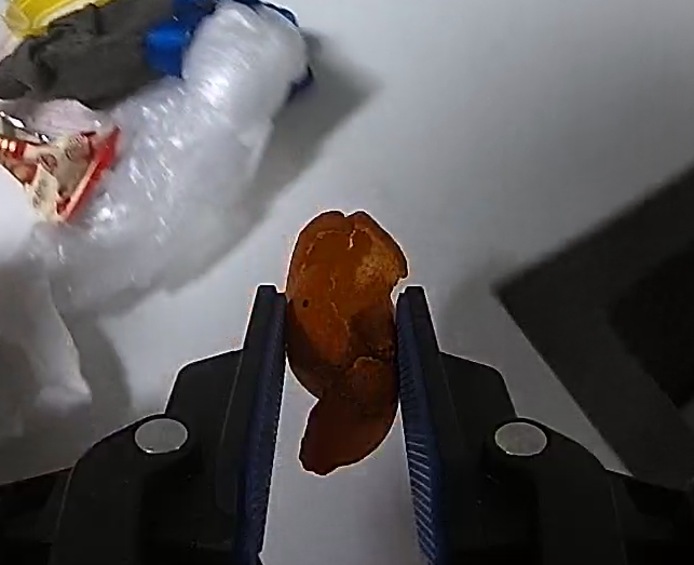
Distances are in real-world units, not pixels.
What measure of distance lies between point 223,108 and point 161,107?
2.7 centimetres

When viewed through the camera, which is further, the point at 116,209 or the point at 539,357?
the point at 116,209

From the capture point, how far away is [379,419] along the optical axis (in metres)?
0.12

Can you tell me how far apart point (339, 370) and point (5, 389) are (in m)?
0.14

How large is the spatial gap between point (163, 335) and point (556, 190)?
0.14 meters

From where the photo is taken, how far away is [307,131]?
0.827 feet

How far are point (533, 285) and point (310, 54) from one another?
0.488 ft

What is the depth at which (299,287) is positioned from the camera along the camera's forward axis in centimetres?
12.5

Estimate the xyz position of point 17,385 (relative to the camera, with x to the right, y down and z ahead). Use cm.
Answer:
(-10.7, 3.8, 19.9)

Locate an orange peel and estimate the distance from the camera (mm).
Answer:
(344, 319), 120 mm

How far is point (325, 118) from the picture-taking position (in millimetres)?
255

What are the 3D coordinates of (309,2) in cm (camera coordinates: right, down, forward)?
(-1.9, -13.6, 30.4)

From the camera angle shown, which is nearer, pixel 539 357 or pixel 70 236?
pixel 539 357

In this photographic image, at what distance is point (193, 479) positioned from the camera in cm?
7.9

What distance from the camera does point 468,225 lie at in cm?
21.6

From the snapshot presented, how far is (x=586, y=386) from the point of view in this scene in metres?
0.18

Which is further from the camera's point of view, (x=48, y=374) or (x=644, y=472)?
(x=48, y=374)

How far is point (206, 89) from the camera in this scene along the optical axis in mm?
212
